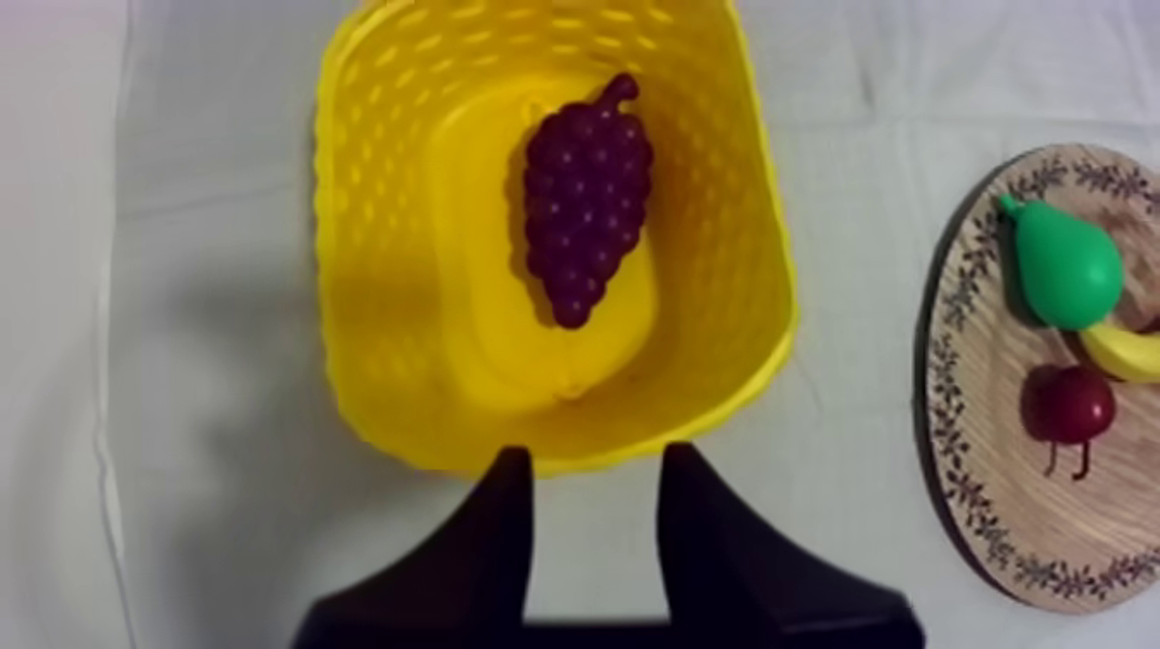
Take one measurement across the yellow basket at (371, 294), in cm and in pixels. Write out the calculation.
Actual size ≈ 19.3 cm
Edge pixels: (316, 238), (788, 238)
Size in pixels = 788 - 316 = 472 px
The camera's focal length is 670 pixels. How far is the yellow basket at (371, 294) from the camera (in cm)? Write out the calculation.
Depth = focal length · actual size / size in pixels = 670 · 19.3 / 472 = 27.4 cm
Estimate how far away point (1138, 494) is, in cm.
34.3
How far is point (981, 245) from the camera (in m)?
0.36
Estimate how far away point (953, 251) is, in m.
0.36
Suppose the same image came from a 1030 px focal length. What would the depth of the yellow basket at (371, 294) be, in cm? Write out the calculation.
Depth = focal length · actual size / size in pixels = 1030 · 19.3 / 472 = 42.1 cm
